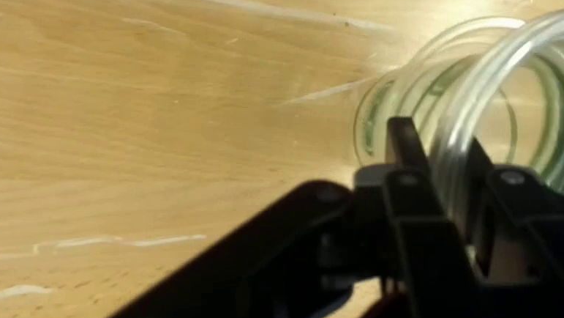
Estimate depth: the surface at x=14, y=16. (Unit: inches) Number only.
9.6
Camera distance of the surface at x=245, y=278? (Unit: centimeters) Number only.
9.4
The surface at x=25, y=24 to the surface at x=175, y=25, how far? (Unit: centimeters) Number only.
6.2
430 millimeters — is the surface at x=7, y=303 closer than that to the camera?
yes
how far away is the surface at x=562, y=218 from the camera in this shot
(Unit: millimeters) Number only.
98
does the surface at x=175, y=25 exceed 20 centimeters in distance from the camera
yes
